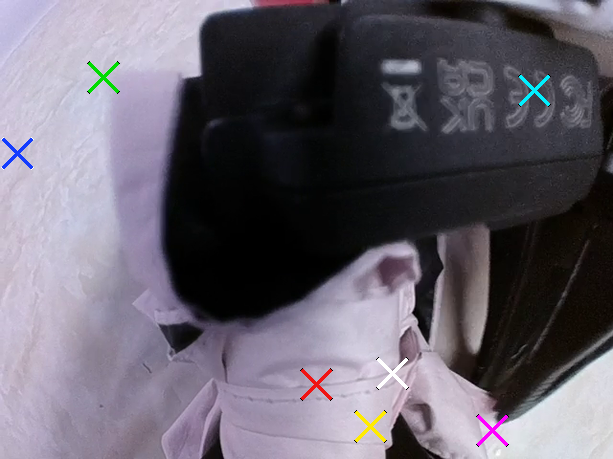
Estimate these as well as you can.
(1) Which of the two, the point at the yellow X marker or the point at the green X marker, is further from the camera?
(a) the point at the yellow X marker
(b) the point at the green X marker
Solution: (b) the point at the green X marker
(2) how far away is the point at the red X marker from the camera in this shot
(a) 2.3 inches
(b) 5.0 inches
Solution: (a) 2.3 inches
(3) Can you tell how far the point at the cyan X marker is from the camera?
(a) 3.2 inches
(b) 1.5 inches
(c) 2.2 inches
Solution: (b) 1.5 inches
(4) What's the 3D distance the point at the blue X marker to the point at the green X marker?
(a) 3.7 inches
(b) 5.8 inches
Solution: (a) 3.7 inches
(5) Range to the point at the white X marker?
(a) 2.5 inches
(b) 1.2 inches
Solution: (a) 2.5 inches
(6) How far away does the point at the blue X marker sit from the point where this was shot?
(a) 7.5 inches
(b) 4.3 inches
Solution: (a) 7.5 inches
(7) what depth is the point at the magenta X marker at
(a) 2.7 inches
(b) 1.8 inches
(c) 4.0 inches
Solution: (c) 4.0 inches
